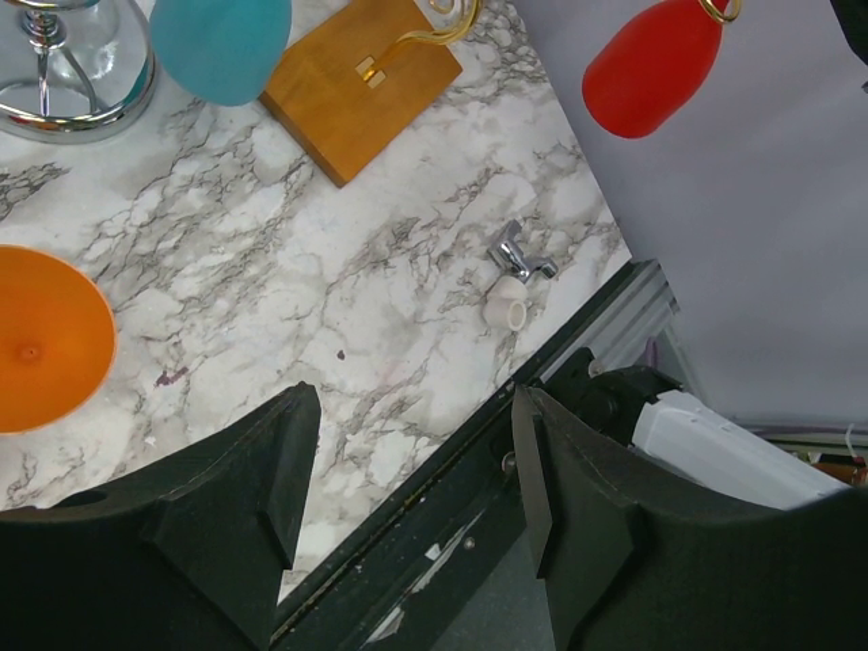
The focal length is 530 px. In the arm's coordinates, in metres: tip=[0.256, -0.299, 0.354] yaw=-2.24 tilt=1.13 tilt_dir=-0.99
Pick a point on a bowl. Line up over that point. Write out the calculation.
Bowl: at (58, 335)
Spot straight below the gripper: (192, 410)
Offset right in the image ≈ -0.091 m
Offset up in the image ≈ 0.044 m
Image right, in the arm's axes = (cos(yaw), sin(yaw)) = (cos(-2.24), sin(-2.24)) = (-0.620, -0.784)
Image up, in the arm's axes = (-sin(yaw), cos(yaw)) = (0.784, -0.620)
Move = offset right × image right + offset up × image up = -0.091 × (-0.620, -0.784) + 0.044 × (0.784, -0.620) = (0.091, 0.044) m
Target = tip + move = (0.256, -0.299) + (0.091, 0.044) = (0.347, -0.255) m
Distance to move = √(0.091² + 0.044²) = 0.101 m
Lined up before the move (within 0.02 m)? 0.101 ≥ 0.02, so no
